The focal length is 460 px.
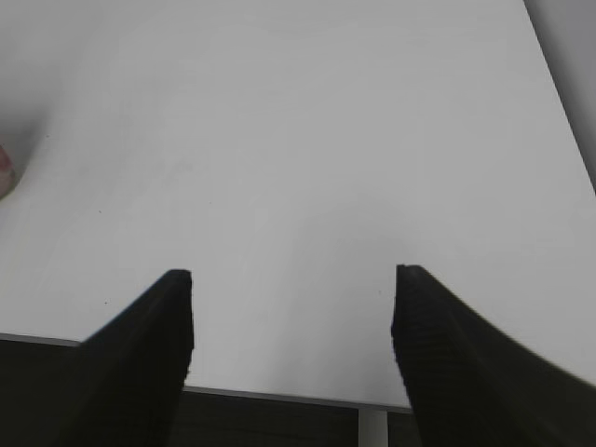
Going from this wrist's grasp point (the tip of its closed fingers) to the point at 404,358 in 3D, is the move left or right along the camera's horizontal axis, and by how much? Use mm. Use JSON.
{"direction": "right", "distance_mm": 27}

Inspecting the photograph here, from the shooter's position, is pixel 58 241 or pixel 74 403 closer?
pixel 74 403

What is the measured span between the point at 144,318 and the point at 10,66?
57.8 centimetres

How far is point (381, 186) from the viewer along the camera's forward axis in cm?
45.0

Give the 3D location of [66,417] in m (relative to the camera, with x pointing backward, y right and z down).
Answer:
(-0.061, -0.031, 0.028)

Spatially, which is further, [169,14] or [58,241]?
[169,14]

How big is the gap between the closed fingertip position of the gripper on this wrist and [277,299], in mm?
262

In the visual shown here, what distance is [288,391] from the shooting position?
1.099ft

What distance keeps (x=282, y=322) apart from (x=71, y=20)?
49.7 cm

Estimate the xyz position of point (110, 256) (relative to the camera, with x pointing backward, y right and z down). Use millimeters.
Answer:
(-397, -164, 43)

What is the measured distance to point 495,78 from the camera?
1.811ft

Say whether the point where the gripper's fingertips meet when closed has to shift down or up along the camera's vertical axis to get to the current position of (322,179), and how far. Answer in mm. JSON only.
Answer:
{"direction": "up", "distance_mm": 53}

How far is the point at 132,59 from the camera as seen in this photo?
1.823 ft

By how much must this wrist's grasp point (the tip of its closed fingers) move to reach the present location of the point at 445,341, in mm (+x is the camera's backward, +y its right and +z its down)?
(34, 29, 0)

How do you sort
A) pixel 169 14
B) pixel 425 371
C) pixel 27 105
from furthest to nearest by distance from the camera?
pixel 169 14 > pixel 27 105 > pixel 425 371

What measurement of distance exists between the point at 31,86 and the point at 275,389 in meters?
0.436

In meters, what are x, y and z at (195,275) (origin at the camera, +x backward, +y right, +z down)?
(-0.388, -0.089, 0.058)

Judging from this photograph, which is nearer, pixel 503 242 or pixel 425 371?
pixel 425 371

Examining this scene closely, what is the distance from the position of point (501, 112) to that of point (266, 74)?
0.273 m

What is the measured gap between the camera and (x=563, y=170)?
468mm

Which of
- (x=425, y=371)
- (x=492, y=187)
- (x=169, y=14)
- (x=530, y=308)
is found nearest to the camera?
(x=425, y=371)

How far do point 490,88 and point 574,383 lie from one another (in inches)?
20.92

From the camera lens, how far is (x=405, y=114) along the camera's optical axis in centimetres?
51.2

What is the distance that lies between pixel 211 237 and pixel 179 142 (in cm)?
12.5

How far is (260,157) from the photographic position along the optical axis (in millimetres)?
468

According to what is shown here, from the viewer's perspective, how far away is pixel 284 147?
47.8cm

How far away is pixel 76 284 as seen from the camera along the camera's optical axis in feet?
1.250
